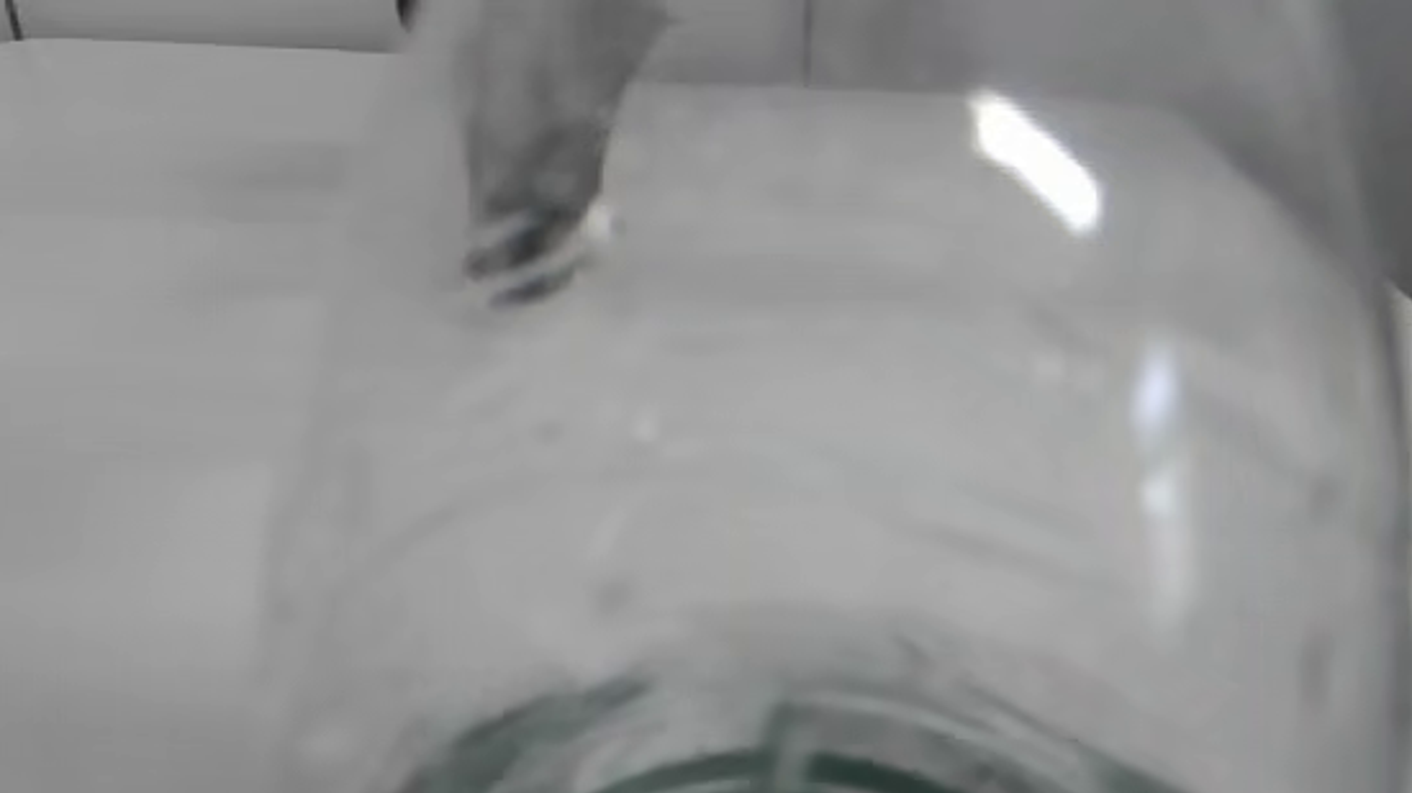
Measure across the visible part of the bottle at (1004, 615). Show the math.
Actual size ≈ 22.9 cm
Endpoints: (275, 615), (1410, 615)
Apparent size = 1410 - 275 = 1135 px
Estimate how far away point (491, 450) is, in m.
0.294
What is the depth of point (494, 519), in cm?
27.2
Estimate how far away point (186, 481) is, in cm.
28.7
